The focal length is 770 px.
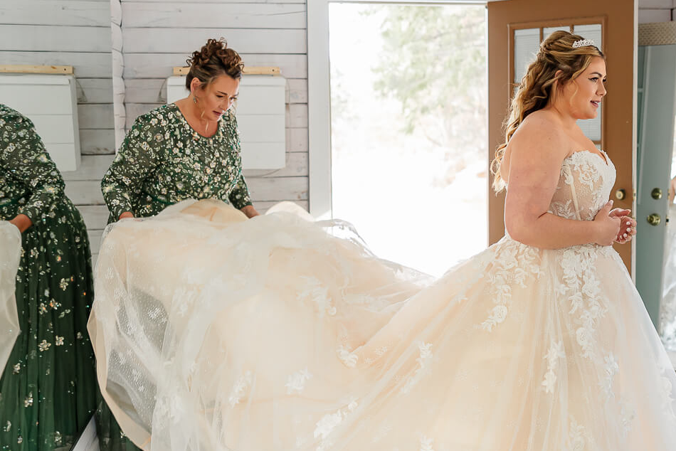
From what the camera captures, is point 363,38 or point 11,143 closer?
point 11,143

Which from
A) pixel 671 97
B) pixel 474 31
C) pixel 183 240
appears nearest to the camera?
pixel 183 240

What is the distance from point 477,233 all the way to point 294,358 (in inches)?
323

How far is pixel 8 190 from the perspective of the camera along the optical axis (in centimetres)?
217

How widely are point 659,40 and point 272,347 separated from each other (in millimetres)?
2893

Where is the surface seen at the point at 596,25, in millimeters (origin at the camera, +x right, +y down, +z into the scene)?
(1374, -1067, 4003)

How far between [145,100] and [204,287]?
1.84 meters

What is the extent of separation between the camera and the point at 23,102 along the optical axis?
89.1 inches

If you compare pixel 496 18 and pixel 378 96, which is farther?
pixel 378 96

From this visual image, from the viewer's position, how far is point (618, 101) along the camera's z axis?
395 centimetres

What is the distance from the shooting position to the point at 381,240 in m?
10.7

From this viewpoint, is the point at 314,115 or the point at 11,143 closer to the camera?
the point at 11,143

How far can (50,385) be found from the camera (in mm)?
2698

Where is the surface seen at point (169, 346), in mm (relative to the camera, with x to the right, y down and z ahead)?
(-596, 433, 2839)

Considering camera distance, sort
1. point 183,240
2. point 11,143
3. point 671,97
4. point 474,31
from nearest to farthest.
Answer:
point 11,143
point 183,240
point 671,97
point 474,31

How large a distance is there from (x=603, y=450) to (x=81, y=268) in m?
2.04

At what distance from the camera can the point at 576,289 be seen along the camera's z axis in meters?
2.35

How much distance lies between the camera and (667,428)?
90.7 inches

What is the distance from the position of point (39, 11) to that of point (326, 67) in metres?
2.01

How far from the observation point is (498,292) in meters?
2.41

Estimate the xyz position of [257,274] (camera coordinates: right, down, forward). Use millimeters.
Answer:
(-278, 170, 2740)

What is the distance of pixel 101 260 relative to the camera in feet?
9.94

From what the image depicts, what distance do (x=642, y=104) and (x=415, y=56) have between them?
257 inches
